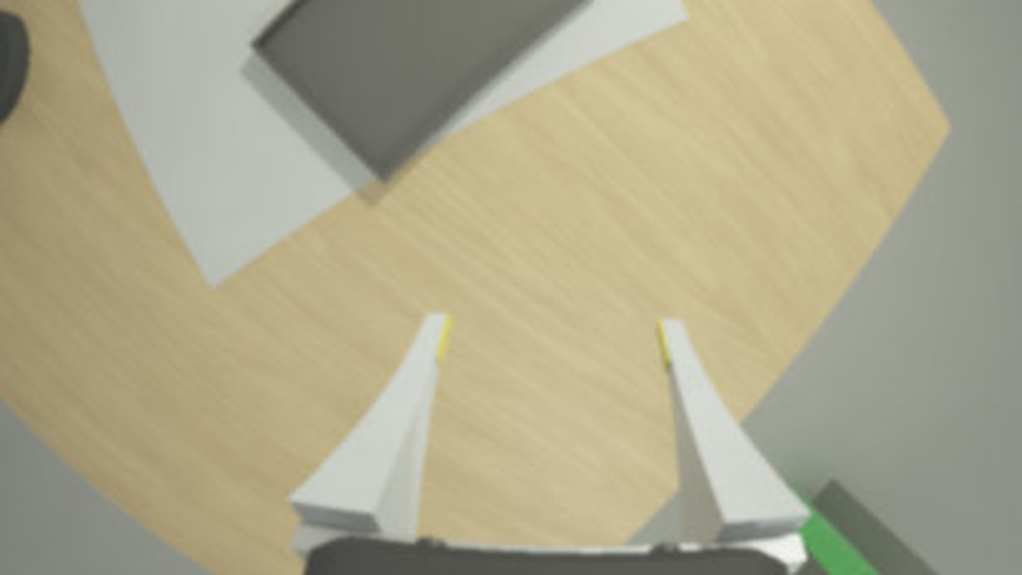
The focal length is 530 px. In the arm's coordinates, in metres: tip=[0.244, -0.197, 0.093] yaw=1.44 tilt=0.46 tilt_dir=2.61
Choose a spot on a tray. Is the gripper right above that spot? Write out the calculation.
Tray: pixel (423, 13)
Spot straight below the gripper: (498, 225)
Offset right in the picture ≈ -0.047 m
Offset up in the picture ≈ 0.127 m
Picture right, in the arm's axes = (cos(yaw), sin(yaw)) = (cos(1.44), sin(1.44)) = (0.130, 0.991)
Picture up, in the arm's axes = (-sin(yaw), cos(yaw)) = (-0.991, 0.130)
Move = offset right × picture right + offset up × picture up = -0.047 × (0.130, 0.991) + 0.127 × (-0.991, 0.130) = (-0.132, -0.030) m
New position = tip + move = (0.244, -0.197) + (-0.132, -0.030) = (0.112, -0.227) m
Distance to move = √((-0.132)² + (-0.030)²) = 0.135 m
Lined up (within 0.02 m)? 0.135 ≥ 0.02, so no
